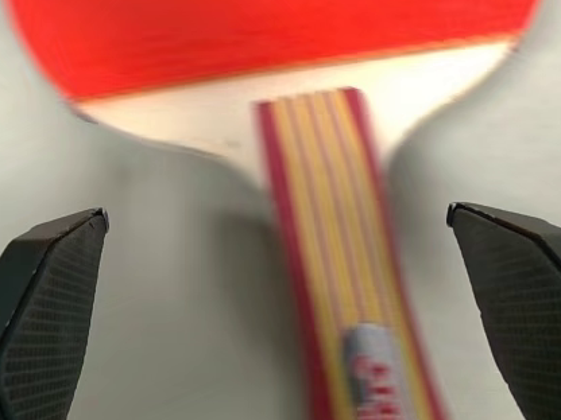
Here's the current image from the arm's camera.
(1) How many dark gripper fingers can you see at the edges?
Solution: Two
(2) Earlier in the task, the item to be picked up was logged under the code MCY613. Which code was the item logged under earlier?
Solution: MCY613
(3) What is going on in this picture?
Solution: A table tennis paddle with a red face and a striped handle lies on a pale grey surface, with two dark gripper fingers at the sides of the view.
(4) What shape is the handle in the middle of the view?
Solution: It is long and straight, like a narrow bar with a flat end.
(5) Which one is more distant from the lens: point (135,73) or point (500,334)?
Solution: point (135,73)
